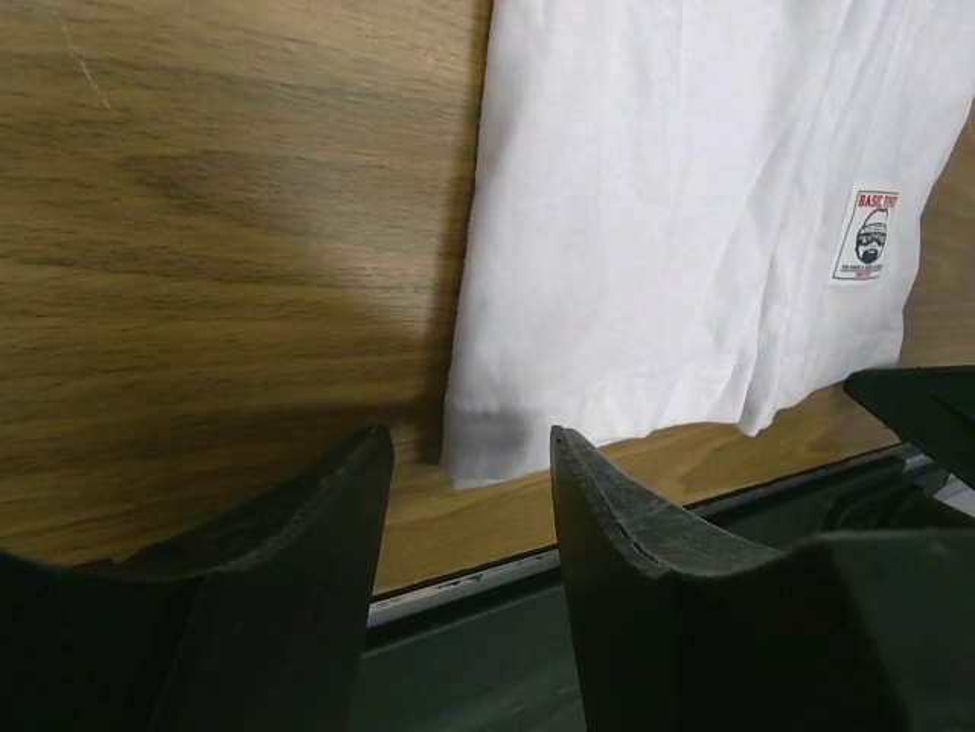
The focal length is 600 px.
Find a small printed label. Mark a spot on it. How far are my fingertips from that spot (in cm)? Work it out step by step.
Where the fingertips would meet: at (468, 439), depth ≈ 14.9 cm
Small printed label: at (861, 255), depth ≈ 24.1 cm
Ahead = object depth − fingertip depth = 24.1 − 14.9 = 9.2 cm
Right of the fingertips ≈ 15.7 cm
Down from the fingertips ≈ -6.5 cm
Distance = √(ahead² + right² + down²) = √(9.2² + 15.7² + (-6.5)²) = 19.3 cm
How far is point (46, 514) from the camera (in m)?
0.11
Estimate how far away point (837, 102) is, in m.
0.20
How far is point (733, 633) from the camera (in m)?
0.05
